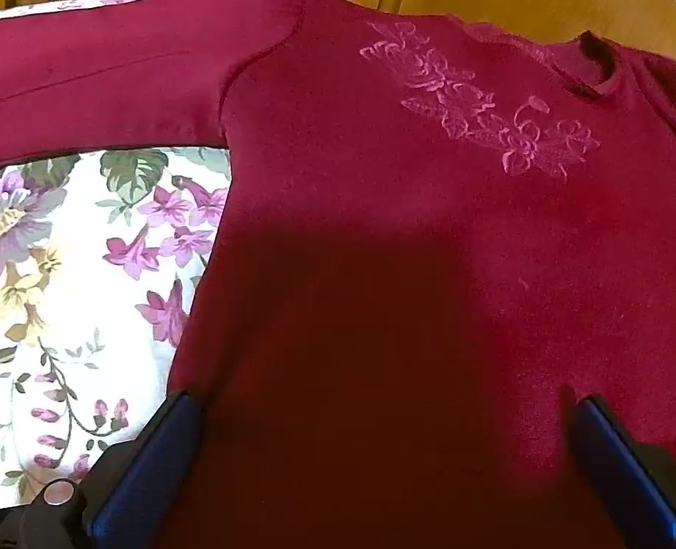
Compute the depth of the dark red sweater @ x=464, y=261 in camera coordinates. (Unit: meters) Approximately 0.153 m.
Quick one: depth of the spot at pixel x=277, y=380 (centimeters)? Approximately 12.3 cm.
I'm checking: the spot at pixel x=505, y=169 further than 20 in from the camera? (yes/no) No.
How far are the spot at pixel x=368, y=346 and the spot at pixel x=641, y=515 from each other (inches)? Approximately 3.4 in.
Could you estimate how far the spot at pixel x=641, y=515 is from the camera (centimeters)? Approximately 6.7 cm.
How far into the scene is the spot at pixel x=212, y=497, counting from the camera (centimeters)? Approximately 10.2 cm.
